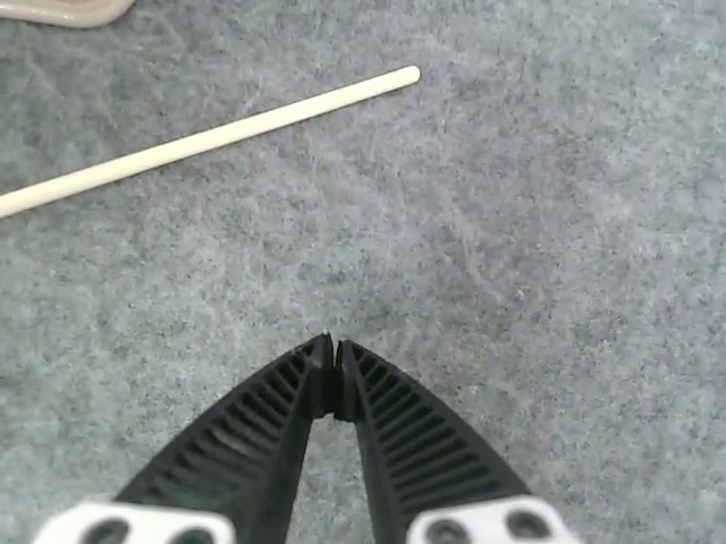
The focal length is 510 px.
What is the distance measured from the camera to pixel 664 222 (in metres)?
0.190

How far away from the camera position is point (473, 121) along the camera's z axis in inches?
7.15

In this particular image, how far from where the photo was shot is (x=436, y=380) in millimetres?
165

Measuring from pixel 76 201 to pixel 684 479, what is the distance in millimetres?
218

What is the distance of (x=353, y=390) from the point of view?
115mm

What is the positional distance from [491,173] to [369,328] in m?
0.069

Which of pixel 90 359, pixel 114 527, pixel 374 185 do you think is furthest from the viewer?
pixel 374 185

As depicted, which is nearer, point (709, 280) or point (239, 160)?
point (239, 160)

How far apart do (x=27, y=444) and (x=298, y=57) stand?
14.3 centimetres

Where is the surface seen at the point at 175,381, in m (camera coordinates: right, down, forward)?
(-0.054, 0.034, 0.152)

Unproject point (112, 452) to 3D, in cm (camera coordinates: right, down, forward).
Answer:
(-6.9, 5.3, 14.6)

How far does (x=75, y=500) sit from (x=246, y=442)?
8.4 centimetres

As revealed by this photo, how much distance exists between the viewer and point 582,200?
18.5cm

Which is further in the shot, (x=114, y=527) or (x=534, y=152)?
(x=534, y=152)

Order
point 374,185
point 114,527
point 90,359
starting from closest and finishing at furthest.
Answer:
point 114,527 < point 90,359 < point 374,185

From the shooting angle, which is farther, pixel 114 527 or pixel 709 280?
pixel 709 280

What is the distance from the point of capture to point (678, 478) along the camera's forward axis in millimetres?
176

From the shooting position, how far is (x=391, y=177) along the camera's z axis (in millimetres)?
173

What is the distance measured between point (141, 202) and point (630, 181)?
0.555 feet

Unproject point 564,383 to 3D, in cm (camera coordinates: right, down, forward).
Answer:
(6.9, 3.9, 17.3)

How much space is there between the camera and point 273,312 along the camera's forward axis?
16.0 centimetres

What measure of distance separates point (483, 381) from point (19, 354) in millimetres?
139

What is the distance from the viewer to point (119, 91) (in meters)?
0.162
